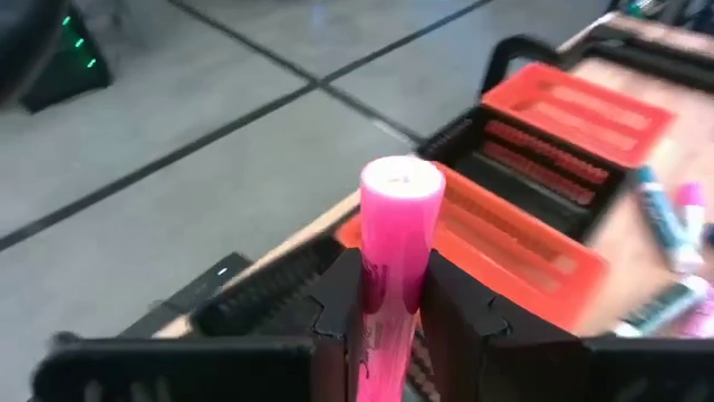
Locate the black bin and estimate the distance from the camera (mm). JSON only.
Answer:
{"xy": [279, 293], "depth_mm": 257}

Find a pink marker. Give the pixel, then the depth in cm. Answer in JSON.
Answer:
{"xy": [397, 228], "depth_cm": 7.6}

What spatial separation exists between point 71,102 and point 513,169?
2.52m

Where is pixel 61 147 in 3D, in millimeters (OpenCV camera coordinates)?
(-1472, -279, 1767)

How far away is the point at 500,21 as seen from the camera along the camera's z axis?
2.65m

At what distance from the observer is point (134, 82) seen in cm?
218.3

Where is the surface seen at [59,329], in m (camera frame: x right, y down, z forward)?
(-0.962, 0.403, 1.147)

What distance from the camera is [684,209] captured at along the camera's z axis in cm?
33.4

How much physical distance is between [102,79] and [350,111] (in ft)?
5.00

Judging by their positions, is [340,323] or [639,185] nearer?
[340,323]

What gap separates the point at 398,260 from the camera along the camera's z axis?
8.2 centimetres

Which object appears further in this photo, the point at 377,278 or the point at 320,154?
the point at 320,154

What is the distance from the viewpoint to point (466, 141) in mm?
378

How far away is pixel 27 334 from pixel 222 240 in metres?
0.65

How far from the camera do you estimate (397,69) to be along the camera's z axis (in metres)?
2.21

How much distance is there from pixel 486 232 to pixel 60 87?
257.3 centimetres

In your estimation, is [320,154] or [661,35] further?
[320,154]

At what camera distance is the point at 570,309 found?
234 millimetres

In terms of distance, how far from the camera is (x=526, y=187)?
360mm
